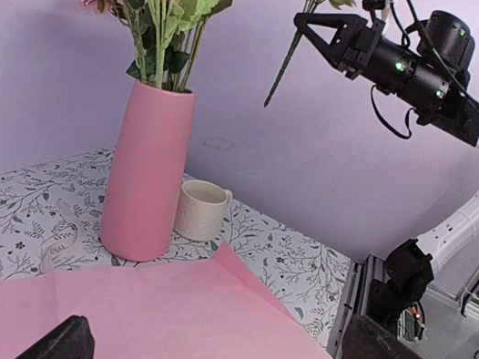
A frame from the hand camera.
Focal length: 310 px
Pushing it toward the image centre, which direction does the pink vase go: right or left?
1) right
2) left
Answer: 1
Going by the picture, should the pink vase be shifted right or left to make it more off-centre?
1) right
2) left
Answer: 2
